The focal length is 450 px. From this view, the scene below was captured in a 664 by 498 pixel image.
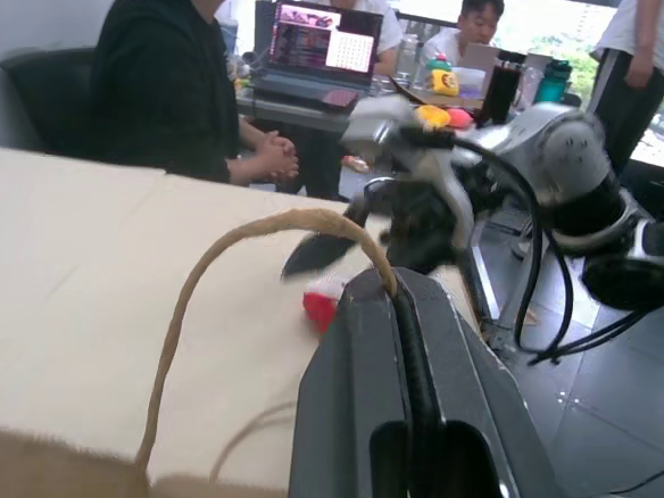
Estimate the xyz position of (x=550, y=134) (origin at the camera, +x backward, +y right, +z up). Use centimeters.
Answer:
(-30.2, 14.9, 7.8)

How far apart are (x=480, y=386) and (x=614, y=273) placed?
0.353m

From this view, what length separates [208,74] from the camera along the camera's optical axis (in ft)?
2.896

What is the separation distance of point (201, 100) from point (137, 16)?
0.182 metres

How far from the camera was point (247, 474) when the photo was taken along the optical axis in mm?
292

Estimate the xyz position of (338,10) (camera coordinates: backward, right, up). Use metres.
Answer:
(-1.031, 0.014, 0.552)

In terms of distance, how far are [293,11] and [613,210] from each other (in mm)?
922

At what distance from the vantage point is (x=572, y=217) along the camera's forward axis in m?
0.340

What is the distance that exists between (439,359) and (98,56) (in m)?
0.986

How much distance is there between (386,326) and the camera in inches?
2.80

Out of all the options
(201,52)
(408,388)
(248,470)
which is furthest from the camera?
(201,52)

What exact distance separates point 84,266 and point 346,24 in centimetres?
84.5

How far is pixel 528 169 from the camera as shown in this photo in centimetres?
31.1

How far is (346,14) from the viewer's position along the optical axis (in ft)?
3.389

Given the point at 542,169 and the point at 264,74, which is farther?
the point at 264,74

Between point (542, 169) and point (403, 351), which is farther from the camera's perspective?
point (542, 169)

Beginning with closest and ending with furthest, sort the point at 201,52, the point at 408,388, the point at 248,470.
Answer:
the point at 408,388, the point at 248,470, the point at 201,52

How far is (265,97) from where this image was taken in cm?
102.8

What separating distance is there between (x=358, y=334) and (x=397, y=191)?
24.0cm

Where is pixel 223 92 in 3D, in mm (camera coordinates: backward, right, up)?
(-922, -223, 322)

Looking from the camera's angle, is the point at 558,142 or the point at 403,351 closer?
the point at 403,351

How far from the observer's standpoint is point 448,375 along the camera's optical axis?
0.062 metres

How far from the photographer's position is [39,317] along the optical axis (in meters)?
0.392
